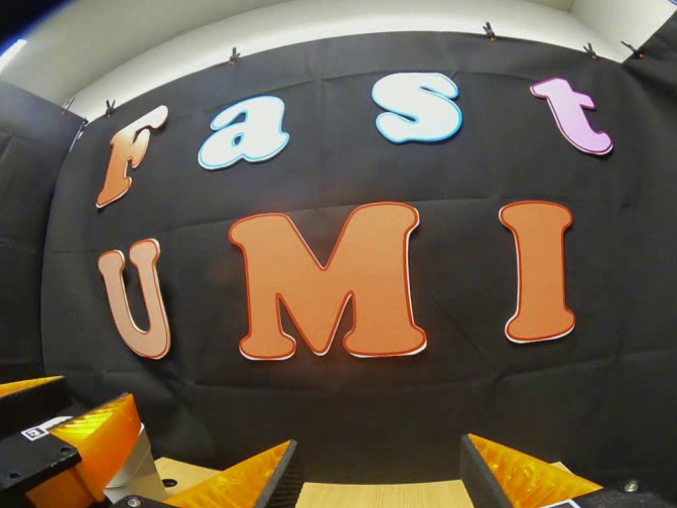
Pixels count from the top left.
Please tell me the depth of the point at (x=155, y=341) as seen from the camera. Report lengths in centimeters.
About 65 centimeters.

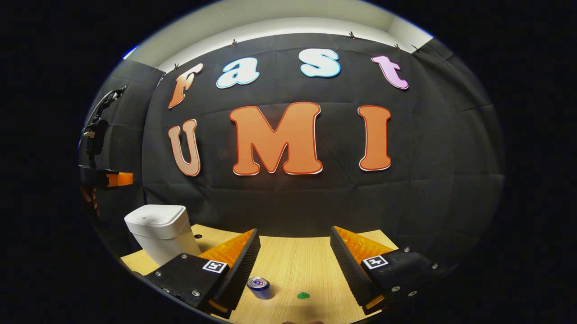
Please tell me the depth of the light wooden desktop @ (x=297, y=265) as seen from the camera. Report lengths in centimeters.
About 41 centimeters.

